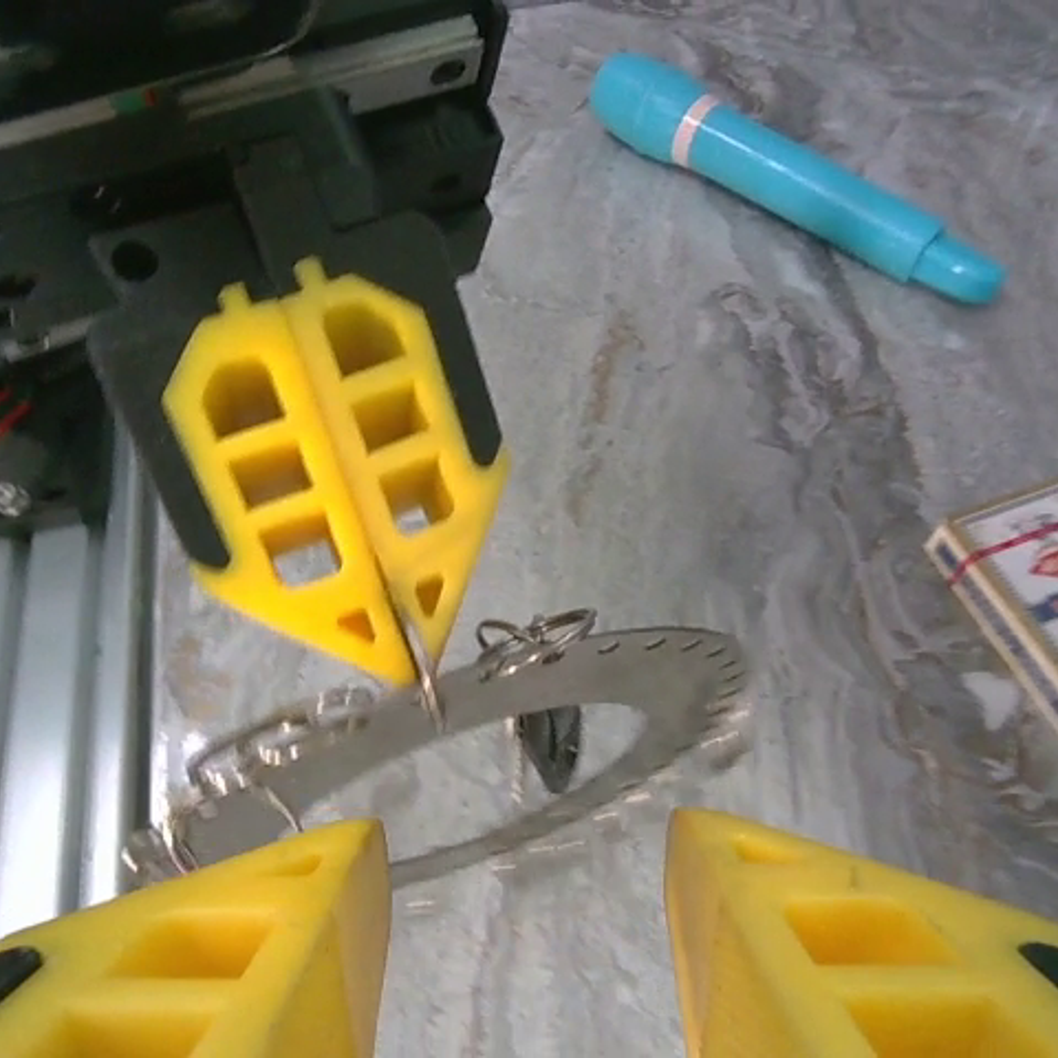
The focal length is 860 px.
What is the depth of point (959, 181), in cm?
46.6
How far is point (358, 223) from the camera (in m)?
0.124
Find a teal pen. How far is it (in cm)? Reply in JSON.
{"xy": [644, 100], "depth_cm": 45.1}
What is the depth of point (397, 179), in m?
0.152
